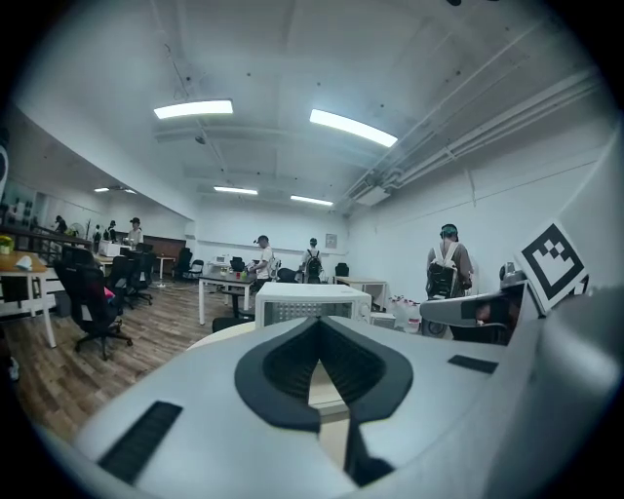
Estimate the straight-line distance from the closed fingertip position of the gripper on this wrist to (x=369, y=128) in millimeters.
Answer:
2176

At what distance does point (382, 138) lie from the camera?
1620 millimetres

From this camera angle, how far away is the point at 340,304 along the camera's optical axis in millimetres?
608

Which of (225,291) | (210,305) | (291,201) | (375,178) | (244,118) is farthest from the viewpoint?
(291,201)

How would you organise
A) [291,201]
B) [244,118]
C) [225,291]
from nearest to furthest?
[225,291]
[244,118]
[291,201]

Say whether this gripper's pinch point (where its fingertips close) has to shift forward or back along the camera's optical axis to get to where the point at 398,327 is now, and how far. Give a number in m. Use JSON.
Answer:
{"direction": "forward", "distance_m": 2.085}

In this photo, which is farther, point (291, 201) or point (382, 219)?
point (291, 201)

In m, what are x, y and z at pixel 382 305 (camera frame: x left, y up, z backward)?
(-1.657, -1.429, -3.260)

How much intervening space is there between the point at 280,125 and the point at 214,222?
3716 mm

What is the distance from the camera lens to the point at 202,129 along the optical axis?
1778 millimetres

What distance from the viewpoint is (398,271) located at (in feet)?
9.927

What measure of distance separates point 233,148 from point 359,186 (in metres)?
3.060

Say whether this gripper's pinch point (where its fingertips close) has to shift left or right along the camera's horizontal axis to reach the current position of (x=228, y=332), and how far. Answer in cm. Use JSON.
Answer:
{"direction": "left", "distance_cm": 43.1}

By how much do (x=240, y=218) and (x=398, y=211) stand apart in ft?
15.340

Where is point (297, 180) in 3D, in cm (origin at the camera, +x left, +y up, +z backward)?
(47.8, 191.5, -403.3)

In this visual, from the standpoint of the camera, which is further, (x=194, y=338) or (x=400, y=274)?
(x=400, y=274)

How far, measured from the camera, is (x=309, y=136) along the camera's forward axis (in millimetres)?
2379

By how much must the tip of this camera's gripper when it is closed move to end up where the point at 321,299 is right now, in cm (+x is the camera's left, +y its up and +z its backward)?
(-1.5, -12.7, -37.6)

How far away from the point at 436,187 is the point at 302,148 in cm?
268.2

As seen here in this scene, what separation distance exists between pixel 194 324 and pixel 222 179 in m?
3.721

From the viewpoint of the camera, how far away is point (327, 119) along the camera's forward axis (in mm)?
1441

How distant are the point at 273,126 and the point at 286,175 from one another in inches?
62.98

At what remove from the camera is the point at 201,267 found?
4101 mm

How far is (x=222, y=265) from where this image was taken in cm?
410.0

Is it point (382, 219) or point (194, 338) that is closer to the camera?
point (194, 338)

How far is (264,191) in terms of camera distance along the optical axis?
4489 mm

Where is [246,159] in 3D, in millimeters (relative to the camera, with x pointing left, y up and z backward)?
(1646, 2119, -3069)
